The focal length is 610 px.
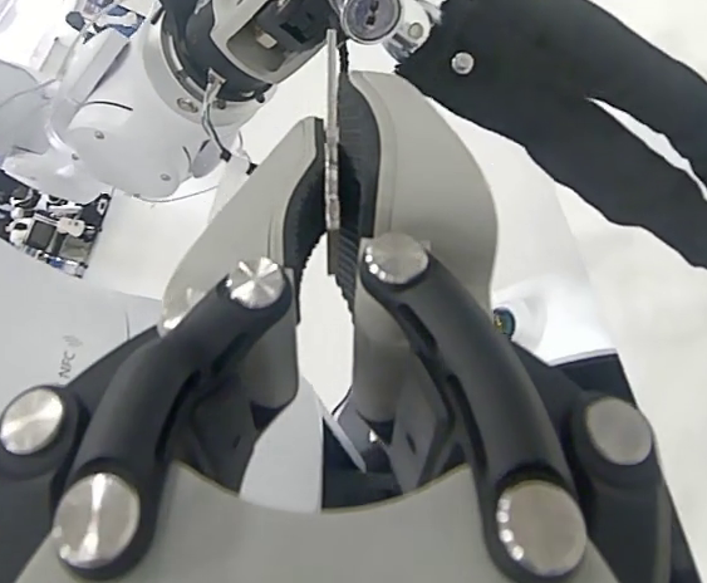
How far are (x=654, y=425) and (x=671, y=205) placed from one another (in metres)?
0.134

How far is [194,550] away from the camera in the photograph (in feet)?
0.211

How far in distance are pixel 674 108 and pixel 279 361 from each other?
0.743 ft

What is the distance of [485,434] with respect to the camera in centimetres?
7.4

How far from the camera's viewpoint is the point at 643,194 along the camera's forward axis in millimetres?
260

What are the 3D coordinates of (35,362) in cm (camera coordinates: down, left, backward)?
(4.6, 19.6, -38.6)

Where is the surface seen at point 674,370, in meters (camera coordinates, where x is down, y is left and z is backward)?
(0.038, -0.167, -0.343)

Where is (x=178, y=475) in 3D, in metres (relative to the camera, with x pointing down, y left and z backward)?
(0.019, 0.018, -0.070)

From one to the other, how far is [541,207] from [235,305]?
0.409m

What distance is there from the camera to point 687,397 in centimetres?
33.5

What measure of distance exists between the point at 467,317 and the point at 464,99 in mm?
173

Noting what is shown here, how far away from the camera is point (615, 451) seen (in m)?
0.077

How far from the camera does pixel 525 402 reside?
77 millimetres

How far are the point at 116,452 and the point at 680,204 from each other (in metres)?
0.260

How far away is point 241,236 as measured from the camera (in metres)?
0.097

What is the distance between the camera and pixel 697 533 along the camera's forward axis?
0.322 meters

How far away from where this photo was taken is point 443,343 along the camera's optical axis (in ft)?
0.274

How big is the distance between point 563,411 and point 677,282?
12.08 inches
